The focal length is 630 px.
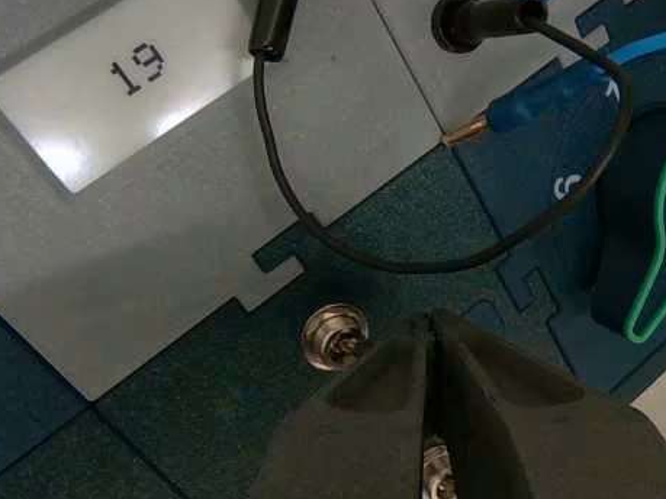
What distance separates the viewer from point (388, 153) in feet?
0.488

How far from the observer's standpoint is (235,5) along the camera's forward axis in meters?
0.129

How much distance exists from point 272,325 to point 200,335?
0.016 meters

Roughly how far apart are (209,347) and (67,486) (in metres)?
0.043

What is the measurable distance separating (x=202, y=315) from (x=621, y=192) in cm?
11.5

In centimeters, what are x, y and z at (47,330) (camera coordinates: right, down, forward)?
(-5.8, 1.6, 13.5)

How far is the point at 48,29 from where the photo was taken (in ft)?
0.396

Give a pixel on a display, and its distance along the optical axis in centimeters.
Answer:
(122, 71), 12.7 centimeters

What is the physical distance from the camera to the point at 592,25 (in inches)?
6.24

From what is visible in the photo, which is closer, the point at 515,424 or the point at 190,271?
the point at 515,424

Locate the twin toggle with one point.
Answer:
[436, 472]

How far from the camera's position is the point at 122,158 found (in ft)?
0.429

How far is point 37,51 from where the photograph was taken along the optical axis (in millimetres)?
121

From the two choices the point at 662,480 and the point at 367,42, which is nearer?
the point at 662,480

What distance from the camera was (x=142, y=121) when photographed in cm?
13.0

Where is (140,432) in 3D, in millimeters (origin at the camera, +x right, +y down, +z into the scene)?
(-43, 41, 147)

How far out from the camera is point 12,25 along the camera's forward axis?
11.9 cm

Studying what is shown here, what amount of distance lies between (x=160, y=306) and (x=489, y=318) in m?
0.087
